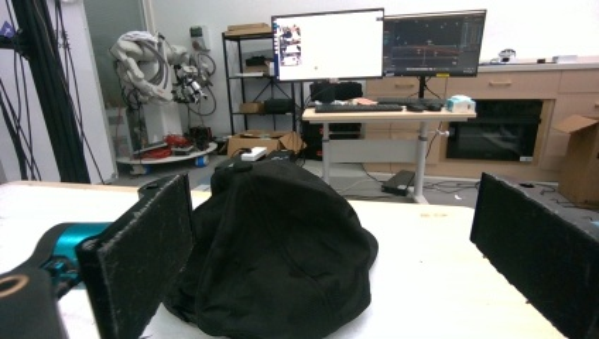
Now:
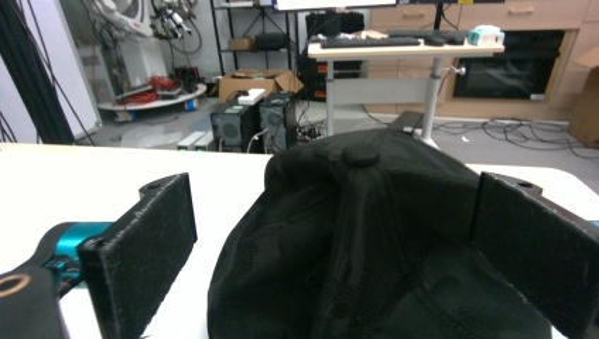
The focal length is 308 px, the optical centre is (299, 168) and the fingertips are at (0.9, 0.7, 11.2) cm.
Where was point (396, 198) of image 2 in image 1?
[261, 191]
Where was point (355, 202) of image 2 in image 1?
[232, 190]
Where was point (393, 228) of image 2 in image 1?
[262, 209]
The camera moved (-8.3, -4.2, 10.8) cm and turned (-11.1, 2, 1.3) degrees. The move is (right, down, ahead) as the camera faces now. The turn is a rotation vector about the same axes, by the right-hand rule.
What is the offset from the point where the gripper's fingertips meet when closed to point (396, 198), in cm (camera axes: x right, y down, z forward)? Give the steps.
In image 1: (261, 191)
Lens distortion: small
Corrected for the turn = (261, 191) rotated by (11.1, -2, -1.3) degrees = (250, 132)
Parallax in x = 250 - 396 = -146 px
Pixels from centre = 250 - 299 = -49 px
Depth = (focal length * move right - pixels from centre * move ahead) / parallax = (308 * (-8.3) - (-49) * 10.8) / (-146) = (-2556.4 - (-529.2)) / (-146) = -2027.2 / (-146) = 13.9 cm
Right of the camera = (x - centre x) * depth / focal length = (396 - 299) * 13.9 / 308 = 4.4 cm
Down from the camera = (y - centre y) * depth / focal length = (198 - 168) * 13.9 / 308 = 1.4 cm
From the fingertips = (right, down, depth) - fingertips = (4.4, 1.4, 13.9) - (0.9, 0.7, 11.2) = (3.5, 0.7, 2.7) cm
Between the fingers? no
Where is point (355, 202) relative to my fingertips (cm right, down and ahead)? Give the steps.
In image 1: (232, 190)
Lens distortion: small
Corrected for the turn = (232, 190) rotated by (11.1, -2, -1.3) degrees = (220, 132)
Parallax in x = 220 - 355 = -135 px
Pixels from centre = 220 - 299 = -79 px
Depth = (focal length * move right - pixels from centre * move ahead) / parallax = (308 * (-8.3) - (-79) * 10.8) / (-135) = (-2556.4 - (-853.2)) / (-135) = -1703.2 / (-135) = 12.6 cm
Right of the camera = (x - centre x) * depth / focal length = (355 - 299) * 12.6 / 308 = 2.3 cm
Down from the camera = (y - centre y) * depth / focal length = (202 - 168) * 12.6 / 308 = 1.4 cm
From the fingertips = (right, down, depth) - fingertips = (2.3, 1.4, 12.6) - (0.9, 0.7, 11.2) = (1.4, 0.7, 1.4) cm
Between the fingers? maybe
